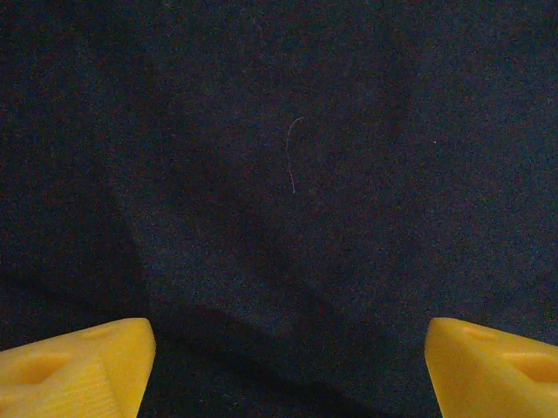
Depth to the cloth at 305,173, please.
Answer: It's about 10.3 cm away.
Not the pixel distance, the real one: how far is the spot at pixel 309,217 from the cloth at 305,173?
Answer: ~1.3 cm
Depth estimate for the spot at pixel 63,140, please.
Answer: That's 8.8 cm.
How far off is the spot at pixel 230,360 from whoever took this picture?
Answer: Maybe 10.3 cm.
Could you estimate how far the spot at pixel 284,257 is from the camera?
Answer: Roughly 10.4 cm.
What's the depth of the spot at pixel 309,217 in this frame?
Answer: The camera is 10.4 cm from the spot at pixel 309,217.
